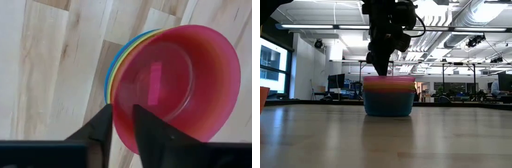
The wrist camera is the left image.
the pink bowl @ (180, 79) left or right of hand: Right
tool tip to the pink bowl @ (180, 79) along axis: 5.7 centimeters
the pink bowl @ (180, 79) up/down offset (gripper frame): 0.6 centimeters up
